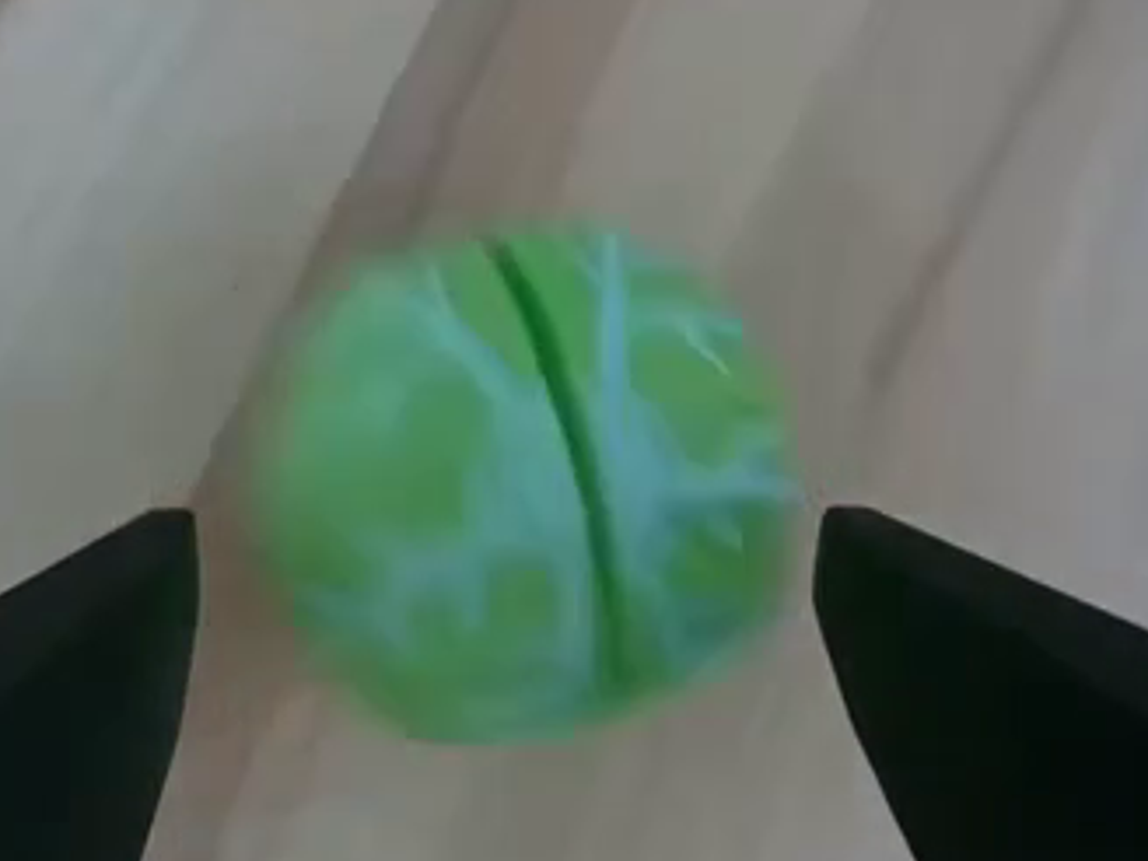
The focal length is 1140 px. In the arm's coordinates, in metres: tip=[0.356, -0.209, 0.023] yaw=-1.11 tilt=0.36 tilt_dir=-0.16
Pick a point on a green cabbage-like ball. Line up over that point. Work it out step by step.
Green cabbage-like ball: at (519, 474)
Spot straight below the gripper: (519, 568)
Gap right in the picture ≈ -0.004 m
Gap up in the picture ≈ 0.011 m
Picture right, in the arm's axes = (cos(yaw), sin(yaw)) = (cos(-1.11), sin(-1.11)) = (0.445, -0.896)
Picture up, in the arm's axes = (-sin(yaw), cos(yaw)) = (0.896, 0.445)
Move = gap right * picture right + gap up * picture up = -0.004 * (0.445, -0.896) + 0.011 * (0.896, 0.445) = (0.008, 0.008) m
New position = tip + move = (0.356, -0.209) + (0.008, 0.008) = (0.364, -0.201) m
Length of the move = sqrt(0.008^2 + 0.008^2) = 0.011 m
Lined up to begin with (within 0.02 m)? 0.011 < 0.02, so yes
